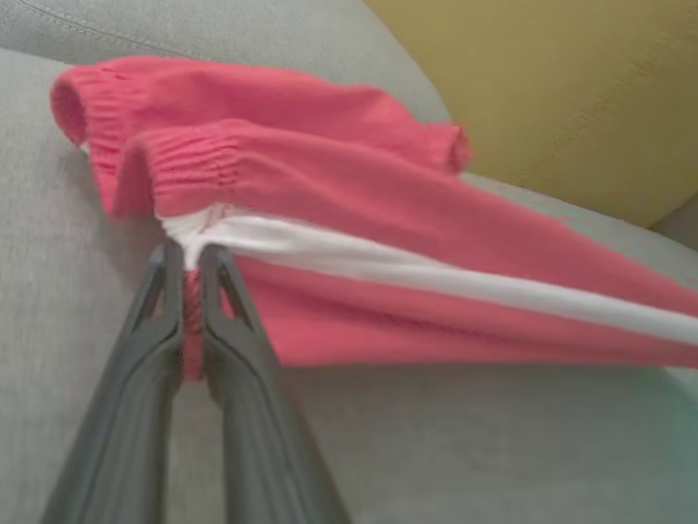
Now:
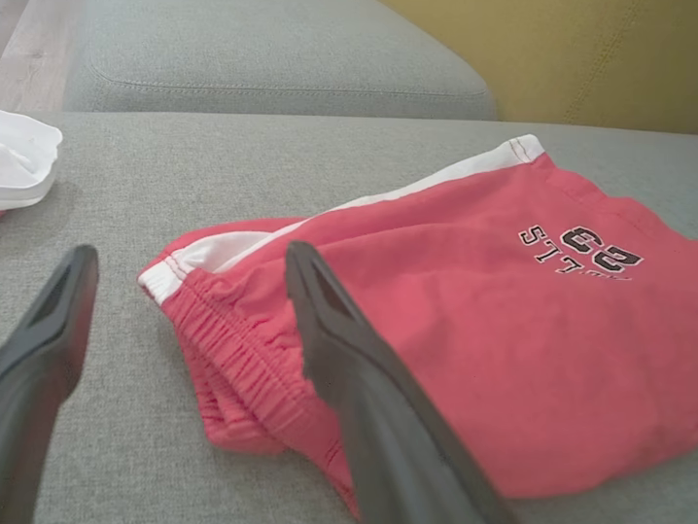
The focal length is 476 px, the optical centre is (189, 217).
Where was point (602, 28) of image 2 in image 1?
[586, 93]
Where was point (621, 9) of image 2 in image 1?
[613, 78]
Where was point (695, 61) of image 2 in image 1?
[659, 151]
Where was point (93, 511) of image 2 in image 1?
out of view
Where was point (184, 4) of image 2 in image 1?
out of view
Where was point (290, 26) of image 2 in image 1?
out of view
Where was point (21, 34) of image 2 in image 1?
out of view
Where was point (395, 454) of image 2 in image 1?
on the gripper
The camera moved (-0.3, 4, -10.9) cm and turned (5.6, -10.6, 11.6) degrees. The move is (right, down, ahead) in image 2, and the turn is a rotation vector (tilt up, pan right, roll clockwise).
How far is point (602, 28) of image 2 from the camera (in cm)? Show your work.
In image 1: (586, 93)
Lens distortion: too large to triangulate
Estimated depth ~ 53.3 cm
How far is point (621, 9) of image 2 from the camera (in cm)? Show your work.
In image 1: (613, 78)
Lens distortion: too large to triangulate
Estimated depth ~ 51.2 cm
